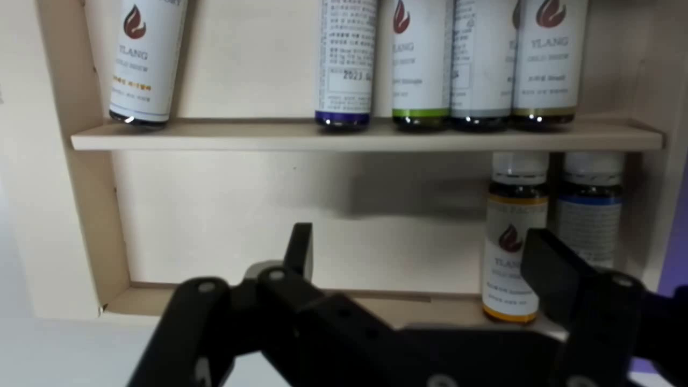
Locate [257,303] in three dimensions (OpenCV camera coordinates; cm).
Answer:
(-2.5, 3.1, 11.2)

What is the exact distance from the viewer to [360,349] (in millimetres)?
81

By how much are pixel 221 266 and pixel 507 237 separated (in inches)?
5.56

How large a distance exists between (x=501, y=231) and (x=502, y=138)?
0.133 feet

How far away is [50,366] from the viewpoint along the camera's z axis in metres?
0.24

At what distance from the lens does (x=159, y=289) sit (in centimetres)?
21.2

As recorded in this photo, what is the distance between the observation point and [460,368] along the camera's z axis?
0.264 feet

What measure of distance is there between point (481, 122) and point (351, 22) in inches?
2.51

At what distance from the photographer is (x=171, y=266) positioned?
210 millimetres

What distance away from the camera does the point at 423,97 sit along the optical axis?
0.506 ft

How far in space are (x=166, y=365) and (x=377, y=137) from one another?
0.363 ft

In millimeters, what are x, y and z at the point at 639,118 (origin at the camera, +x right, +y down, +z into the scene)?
(121, -32, 163)

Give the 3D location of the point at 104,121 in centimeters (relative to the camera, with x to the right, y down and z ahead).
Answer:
(-11.7, -3.6, 19.1)

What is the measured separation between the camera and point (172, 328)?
9.2 centimetres

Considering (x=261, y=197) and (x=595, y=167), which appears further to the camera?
(x=261, y=197)

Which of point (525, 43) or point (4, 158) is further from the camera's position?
point (4, 158)

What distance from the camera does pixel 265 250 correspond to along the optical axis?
202 mm

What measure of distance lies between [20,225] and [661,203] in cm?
27.6

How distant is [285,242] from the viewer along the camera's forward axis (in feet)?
0.66

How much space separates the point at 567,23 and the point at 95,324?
0.28 m
